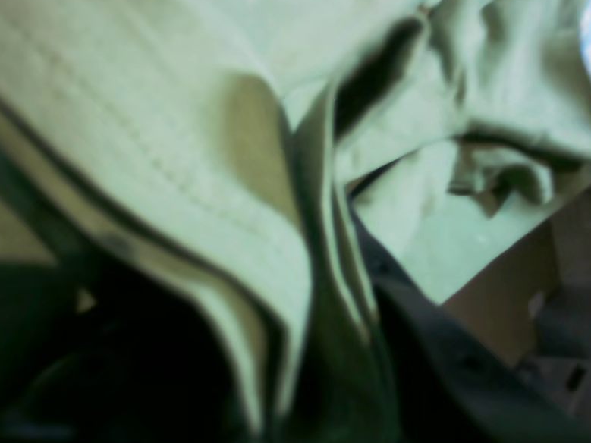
From the camera, how far is the surface at column 425, row 107 (millimeters)? Just the number. -> 195
Next: depth of the surface at column 436, row 226 minus depth of the surface at column 414, row 130. [millimeters] Just the number. -> 36
how far away is the surface at column 381, row 32 from the camera in this shot
[millimeters] Just the number. -> 190
